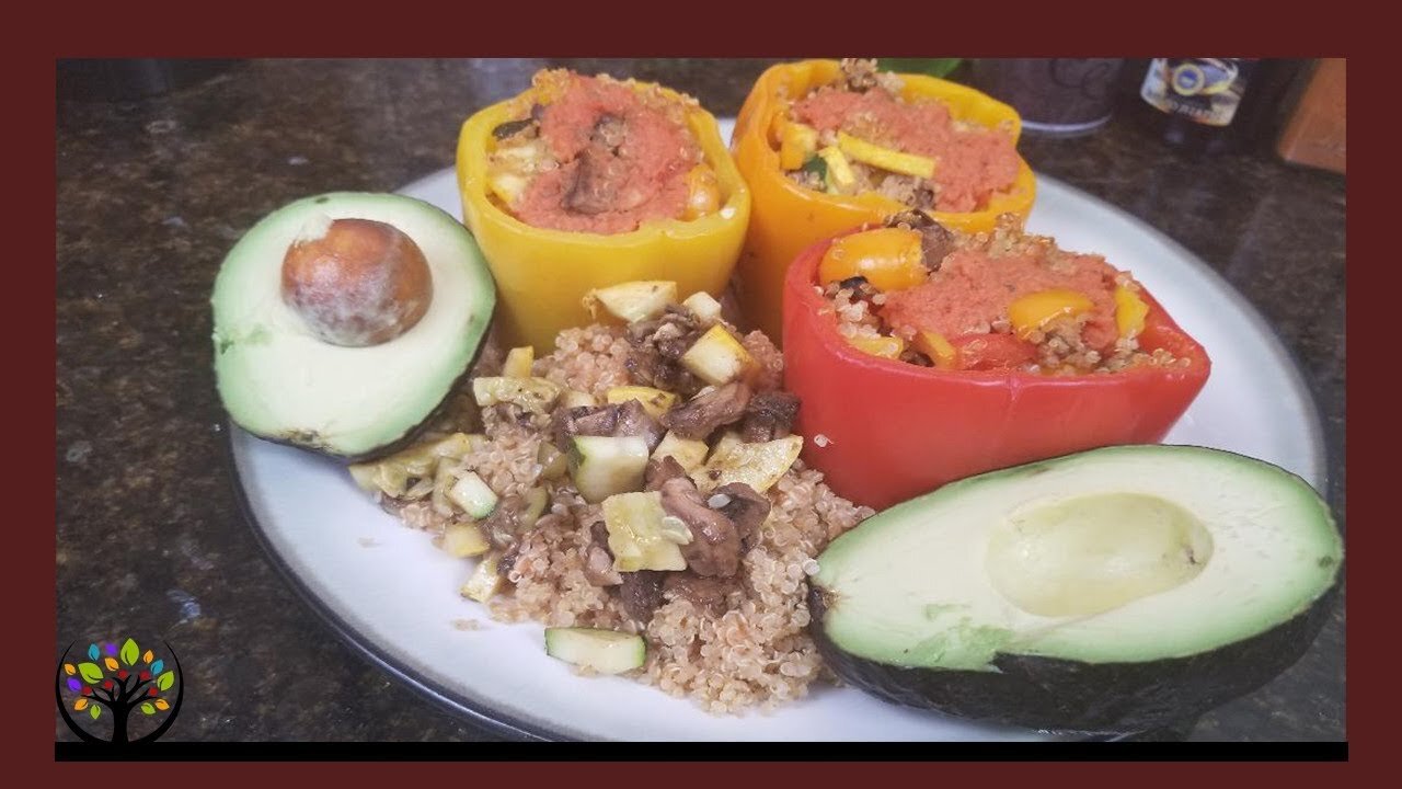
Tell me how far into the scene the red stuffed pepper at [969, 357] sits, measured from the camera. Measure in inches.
12in
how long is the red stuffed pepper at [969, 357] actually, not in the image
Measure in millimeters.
101mm
